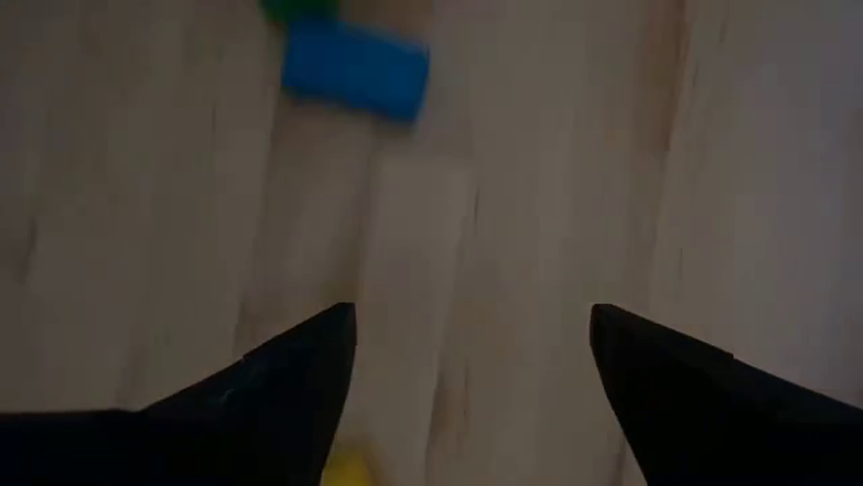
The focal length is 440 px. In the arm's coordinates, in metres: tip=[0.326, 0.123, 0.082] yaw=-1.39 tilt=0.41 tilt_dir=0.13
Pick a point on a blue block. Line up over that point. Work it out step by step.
Blue block: pixel (352, 66)
Spot straight below the gripper: (454, 296)
Gap right in the picture ≈ -0.045 m
Gap up in the picture ≈ 0.099 m
Picture right, in the arm's axes = (cos(yaw), sin(yaw)) = (cos(-1.39), sin(-1.39)) = (0.180, -0.984)
Picture up, in the arm's axes = (-sin(yaw), cos(yaw)) = (0.984, 0.180)
Move = gap right * picture right + gap up * picture up = -0.045 * (0.180, -0.984) + 0.099 * (0.984, 0.180) = (0.089, 0.062) m
New position = tip + move = (0.326, 0.123) + (0.089, 0.062) = (0.415, 0.185) m
Distance to move = sqrt(0.089^2 + 0.062^2) = 0.108 m
Already lined up (within 0.02 m)? 0.108 >= 0.02, so no
